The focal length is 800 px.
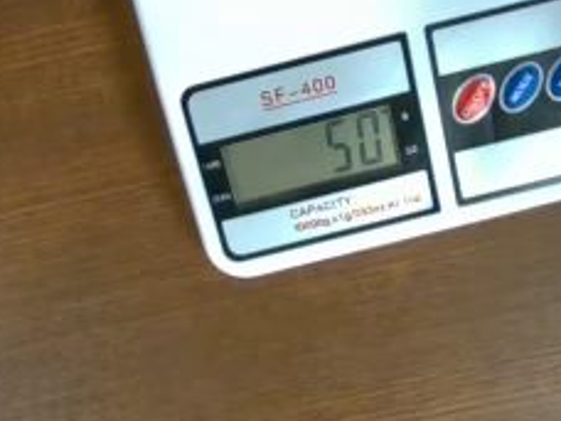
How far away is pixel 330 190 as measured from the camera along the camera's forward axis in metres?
0.24

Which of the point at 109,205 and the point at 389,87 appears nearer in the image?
the point at 389,87

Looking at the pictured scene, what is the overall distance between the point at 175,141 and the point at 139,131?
0.97 inches

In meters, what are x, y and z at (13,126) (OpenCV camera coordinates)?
(-0.086, -0.027, 0.260)

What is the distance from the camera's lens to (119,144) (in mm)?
261

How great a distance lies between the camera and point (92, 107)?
0.26 metres

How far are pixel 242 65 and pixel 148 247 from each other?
0.07 meters

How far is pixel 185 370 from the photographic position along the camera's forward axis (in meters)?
0.27

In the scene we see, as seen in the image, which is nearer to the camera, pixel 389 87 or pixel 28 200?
pixel 389 87

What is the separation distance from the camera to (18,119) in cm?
25.9

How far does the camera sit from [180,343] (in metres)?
0.27

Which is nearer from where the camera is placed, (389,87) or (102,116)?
(389,87)

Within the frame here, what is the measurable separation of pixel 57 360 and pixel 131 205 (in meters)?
0.06

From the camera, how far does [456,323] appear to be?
0.27m

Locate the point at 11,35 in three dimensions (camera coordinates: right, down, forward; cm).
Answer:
(-8.5, -5.5, 25.5)

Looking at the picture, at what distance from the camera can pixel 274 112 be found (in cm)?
23.8

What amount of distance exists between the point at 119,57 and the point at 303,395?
128mm

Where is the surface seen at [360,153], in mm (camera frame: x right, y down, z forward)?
(24, -17, 242)

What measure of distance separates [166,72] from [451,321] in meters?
0.12

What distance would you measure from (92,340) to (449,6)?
0.16 m

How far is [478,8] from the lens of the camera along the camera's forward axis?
231 millimetres
